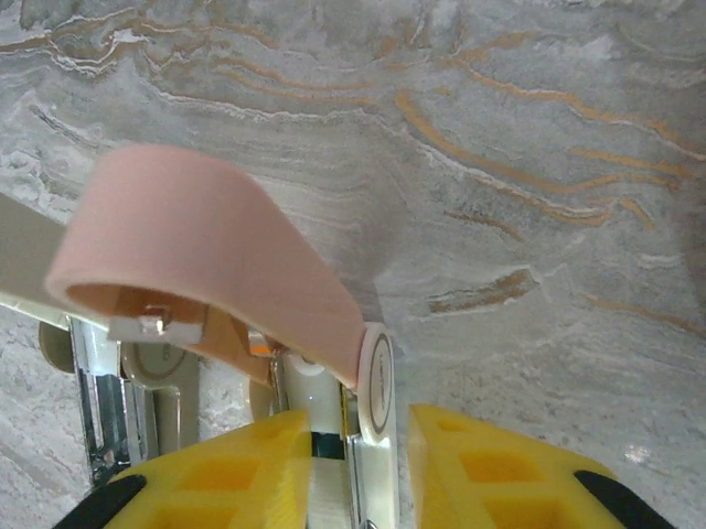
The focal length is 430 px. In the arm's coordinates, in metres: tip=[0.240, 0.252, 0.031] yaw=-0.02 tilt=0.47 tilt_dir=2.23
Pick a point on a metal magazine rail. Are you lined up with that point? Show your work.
Metal magazine rail: at (105, 408)
Going straight down, the gripper lands at: (359, 427)
Error right in the picture ~ -0.066 m
Error up in the picture ~ -0.001 m
Picture right, in the arm's axes = (cos(yaw), sin(yaw)) = (cos(-0.02), sin(-0.02)) = (1.000, -0.020)
Picture up, in the arm's axes = (-sin(yaw), cos(yaw)) = (0.020, 1.000)
Move = error right * picture right + error up * picture up = -0.066 * (1.000, -0.020) + (-0.001) * (0.020, 1.000) = (-0.066, 0.000) m
Goal = tip + move = (0.240, 0.252) + (-0.066, 0.000) = (0.174, 0.252) m
Distance to move = sqrt((-0.066)**2 + 0.000**2) = 0.066 m
Lined up (within 0.02 m)? 0.066 >= 0.02, so no
